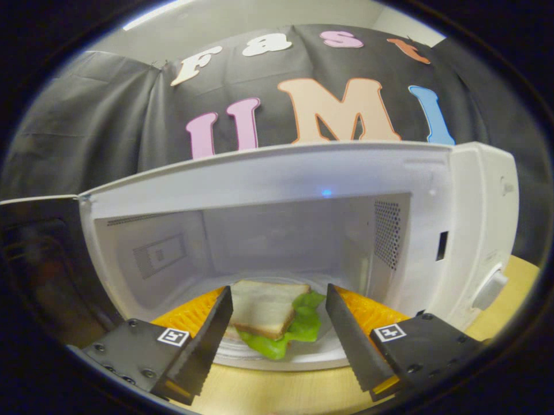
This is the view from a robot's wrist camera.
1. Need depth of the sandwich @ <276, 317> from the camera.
The camera is 159 mm from the sandwich @ <276, 317>.
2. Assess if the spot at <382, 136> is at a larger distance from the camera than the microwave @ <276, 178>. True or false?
True.
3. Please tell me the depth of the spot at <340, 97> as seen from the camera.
It's about 466 mm away.
